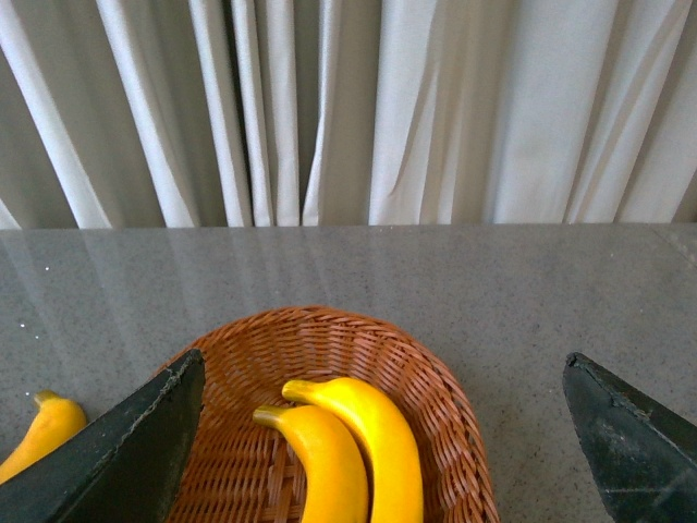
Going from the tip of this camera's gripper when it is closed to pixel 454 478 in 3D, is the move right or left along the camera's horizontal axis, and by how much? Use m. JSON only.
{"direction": "right", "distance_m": 0.057}

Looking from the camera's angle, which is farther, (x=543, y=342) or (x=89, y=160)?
(x=89, y=160)

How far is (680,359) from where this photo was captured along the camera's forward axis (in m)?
0.417

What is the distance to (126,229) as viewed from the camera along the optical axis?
67.2 cm

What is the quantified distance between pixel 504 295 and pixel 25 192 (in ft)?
2.335

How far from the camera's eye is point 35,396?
15.38 inches

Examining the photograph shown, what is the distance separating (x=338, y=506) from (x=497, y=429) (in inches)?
6.57

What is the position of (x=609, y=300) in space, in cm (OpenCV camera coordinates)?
(30.1, 3.9, 49.7)

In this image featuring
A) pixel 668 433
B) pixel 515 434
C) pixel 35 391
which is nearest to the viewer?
pixel 668 433

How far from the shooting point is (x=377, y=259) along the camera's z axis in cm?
58.2

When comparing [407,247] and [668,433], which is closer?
[668,433]

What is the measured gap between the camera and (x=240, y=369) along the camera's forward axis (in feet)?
1.219

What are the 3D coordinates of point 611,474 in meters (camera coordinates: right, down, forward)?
(0.051, 0.041, 0.084)

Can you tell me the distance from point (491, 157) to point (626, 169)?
17.9 cm

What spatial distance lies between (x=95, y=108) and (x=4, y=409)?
41.1 cm

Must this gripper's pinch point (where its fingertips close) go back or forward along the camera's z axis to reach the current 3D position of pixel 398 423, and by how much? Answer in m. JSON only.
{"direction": "forward", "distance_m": 0.206}

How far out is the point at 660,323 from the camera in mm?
462

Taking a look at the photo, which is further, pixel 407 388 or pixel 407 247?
pixel 407 247

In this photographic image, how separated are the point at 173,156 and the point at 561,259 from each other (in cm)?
54.8

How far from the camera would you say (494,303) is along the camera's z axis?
49.7 centimetres

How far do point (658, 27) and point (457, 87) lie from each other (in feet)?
0.712

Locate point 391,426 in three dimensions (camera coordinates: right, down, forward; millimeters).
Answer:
(30, 112, 303)

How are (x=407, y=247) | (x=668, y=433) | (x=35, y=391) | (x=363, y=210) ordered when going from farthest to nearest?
(x=363, y=210)
(x=407, y=247)
(x=35, y=391)
(x=668, y=433)

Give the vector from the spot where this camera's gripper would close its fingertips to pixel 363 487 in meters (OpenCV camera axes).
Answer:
(0.001, 0.113, 0.163)

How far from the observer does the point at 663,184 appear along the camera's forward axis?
0.603 metres

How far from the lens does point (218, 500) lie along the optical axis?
0.299m

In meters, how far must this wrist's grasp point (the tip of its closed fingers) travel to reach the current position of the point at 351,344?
0.279
